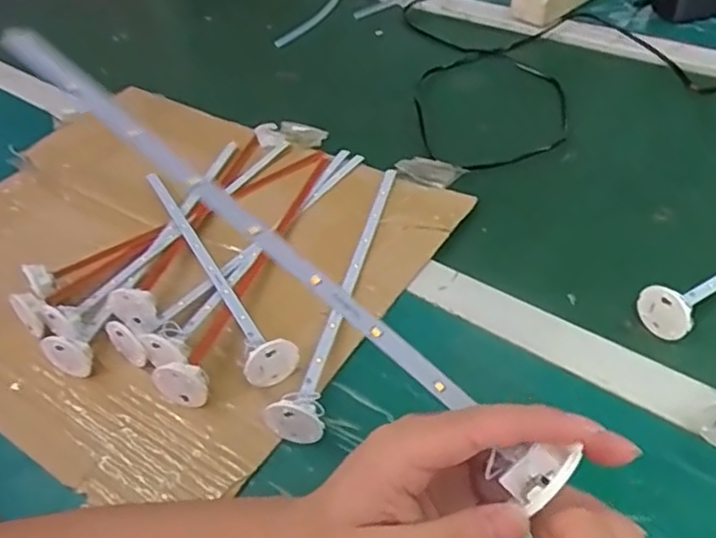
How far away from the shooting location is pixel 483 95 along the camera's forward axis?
70.0 cm

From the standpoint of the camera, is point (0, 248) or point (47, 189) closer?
point (0, 248)

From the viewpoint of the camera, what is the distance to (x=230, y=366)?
1.550ft

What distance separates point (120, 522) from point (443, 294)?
0.28 m

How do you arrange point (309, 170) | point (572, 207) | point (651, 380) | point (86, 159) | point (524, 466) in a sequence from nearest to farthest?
point (524, 466), point (651, 380), point (572, 207), point (309, 170), point (86, 159)

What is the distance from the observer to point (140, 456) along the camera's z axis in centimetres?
44.6

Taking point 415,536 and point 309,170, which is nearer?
point 415,536

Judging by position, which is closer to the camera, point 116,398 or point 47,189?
point 116,398

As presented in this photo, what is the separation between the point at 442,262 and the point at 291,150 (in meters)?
0.23

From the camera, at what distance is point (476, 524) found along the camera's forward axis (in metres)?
0.25

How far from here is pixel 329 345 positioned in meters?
0.47

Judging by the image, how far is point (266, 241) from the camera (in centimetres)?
27.7

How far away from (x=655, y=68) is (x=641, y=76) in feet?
0.10

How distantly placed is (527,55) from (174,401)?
593mm

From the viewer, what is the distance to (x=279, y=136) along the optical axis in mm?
698

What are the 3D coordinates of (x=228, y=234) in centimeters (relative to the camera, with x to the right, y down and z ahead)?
(-11.6, -3.1, 58.8)

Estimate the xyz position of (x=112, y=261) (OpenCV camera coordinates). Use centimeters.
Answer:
(-21.3, -0.6, 57.0)

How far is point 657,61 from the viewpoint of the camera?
0.75 metres

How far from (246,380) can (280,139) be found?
31.7cm

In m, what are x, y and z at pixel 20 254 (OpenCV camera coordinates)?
(-0.315, -0.013, 0.613)

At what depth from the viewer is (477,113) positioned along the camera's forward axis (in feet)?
2.20

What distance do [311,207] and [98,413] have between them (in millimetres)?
256

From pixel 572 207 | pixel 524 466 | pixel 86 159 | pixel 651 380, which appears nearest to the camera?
pixel 524 466
